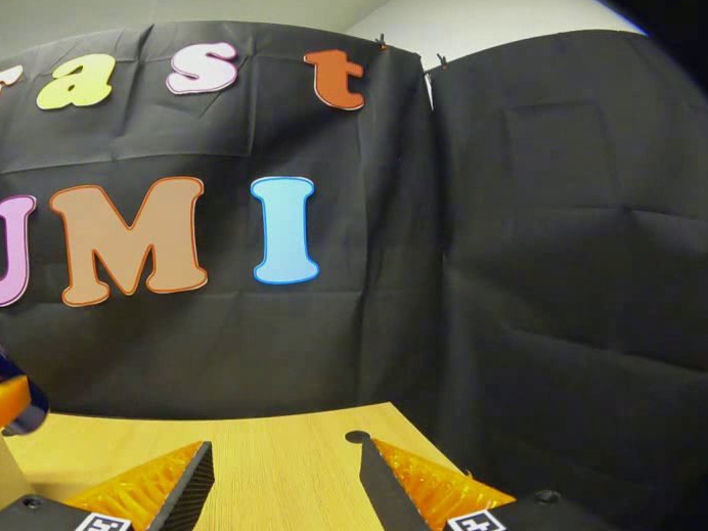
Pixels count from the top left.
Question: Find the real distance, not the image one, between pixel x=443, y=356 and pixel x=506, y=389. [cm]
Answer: I get 21.5 centimeters.

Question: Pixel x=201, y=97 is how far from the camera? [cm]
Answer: Maybe 68.0 centimeters.

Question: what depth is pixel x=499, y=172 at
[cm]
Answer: 75.7 centimeters, roughly.

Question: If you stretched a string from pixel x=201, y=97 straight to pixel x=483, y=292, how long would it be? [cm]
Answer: Roughly 86.3 centimeters.

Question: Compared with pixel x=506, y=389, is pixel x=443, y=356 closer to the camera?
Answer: no

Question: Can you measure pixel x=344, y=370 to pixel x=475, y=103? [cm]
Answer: The distance is about 88.7 centimeters.

